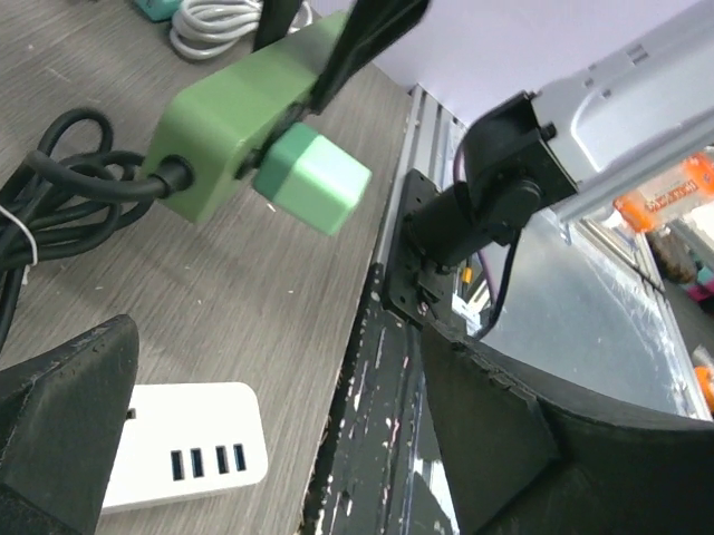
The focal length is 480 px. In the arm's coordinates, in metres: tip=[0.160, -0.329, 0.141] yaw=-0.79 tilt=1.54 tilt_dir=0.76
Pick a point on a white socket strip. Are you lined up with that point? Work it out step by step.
White socket strip: at (193, 448)
Going straight down, the gripper lands at: (167, 423)
Error right in the picture ≈ 0.014 m
Error up in the picture ≈ -0.008 m
Picture right, in the arm's axes = (cos(yaw), sin(yaw)) = (cos(-0.79), sin(-0.79)) = (0.704, -0.710)
Picture up, in the arm's axes = (-sin(yaw), cos(yaw)) = (0.710, 0.704)
Move = error right · picture right + error up · picture up = 0.014 · (0.704, -0.710) + (-0.008) · (0.710, 0.704) = (0.004, -0.016) m
New position = tip + move = (0.160, -0.329) + (0.004, -0.016) = (0.164, -0.345) m
Distance to move = √(0.004² + (-0.016)²) = 0.016 m
Lined up (within 0.02 m)? 0.016 < 0.02, so yes
